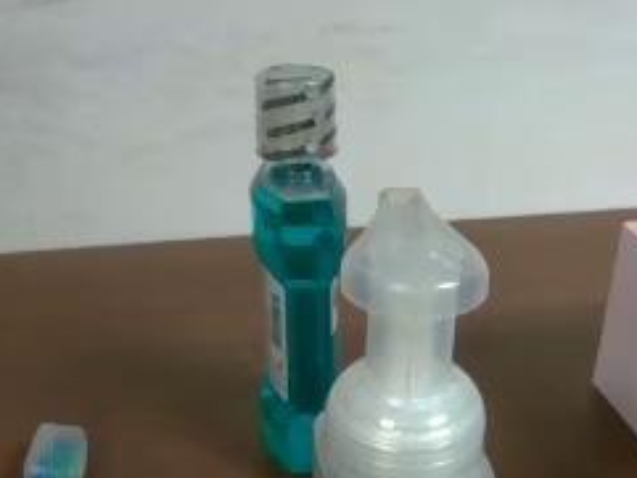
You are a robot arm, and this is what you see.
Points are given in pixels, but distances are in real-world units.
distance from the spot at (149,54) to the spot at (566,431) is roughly 14.2 in
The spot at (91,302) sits 21.4 in from the camera.
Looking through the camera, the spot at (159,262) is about 23.6 in away.
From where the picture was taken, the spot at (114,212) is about 24.5 in away.
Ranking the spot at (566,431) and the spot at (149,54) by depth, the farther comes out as the spot at (149,54).
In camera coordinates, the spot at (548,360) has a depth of 18.7 in.
